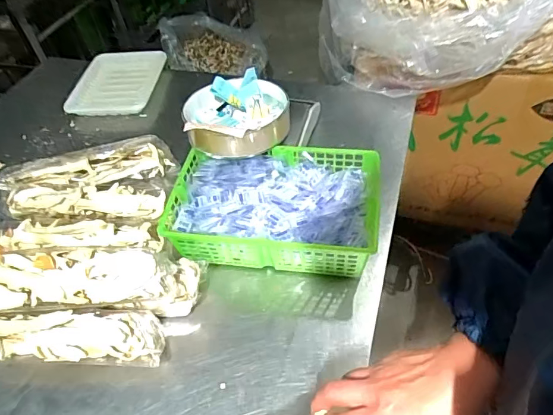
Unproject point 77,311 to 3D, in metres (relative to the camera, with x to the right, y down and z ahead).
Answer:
(-0.277, 0.145, 0.578)

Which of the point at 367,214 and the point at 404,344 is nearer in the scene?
the point at 367,214

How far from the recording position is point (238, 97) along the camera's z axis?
818 mm

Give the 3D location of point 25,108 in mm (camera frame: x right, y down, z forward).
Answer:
(-651, -257, 1075)

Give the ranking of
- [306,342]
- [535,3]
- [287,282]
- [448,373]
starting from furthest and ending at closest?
[535,3], [287,282], [306,342], [448,373]

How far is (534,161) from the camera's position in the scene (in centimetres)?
111.3

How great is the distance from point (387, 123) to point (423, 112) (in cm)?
24.5

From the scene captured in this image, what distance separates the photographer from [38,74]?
3.818ft

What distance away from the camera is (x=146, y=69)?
1.14 metres

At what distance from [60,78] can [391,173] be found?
0.94 metres

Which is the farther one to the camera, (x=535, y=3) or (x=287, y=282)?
(x=535, y=3)

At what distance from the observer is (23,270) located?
22.52 inches

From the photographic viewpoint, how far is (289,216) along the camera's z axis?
27.36 inches

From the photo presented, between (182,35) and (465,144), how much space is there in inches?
57.03

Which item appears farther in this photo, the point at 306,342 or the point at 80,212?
the point at 80,212

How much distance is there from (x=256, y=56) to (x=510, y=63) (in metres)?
1.28

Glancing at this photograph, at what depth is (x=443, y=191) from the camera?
1.28 meters

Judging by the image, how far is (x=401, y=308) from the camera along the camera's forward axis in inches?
56.71

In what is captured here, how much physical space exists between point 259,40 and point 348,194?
2090mm

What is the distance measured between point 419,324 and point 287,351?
907 millimetres

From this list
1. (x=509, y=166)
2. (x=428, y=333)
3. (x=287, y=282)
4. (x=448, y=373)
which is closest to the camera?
(x=448, y=373)

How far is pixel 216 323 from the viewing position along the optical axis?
0.65 meters

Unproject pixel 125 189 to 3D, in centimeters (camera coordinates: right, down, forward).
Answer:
(-27.6, -3.2, 75.9)
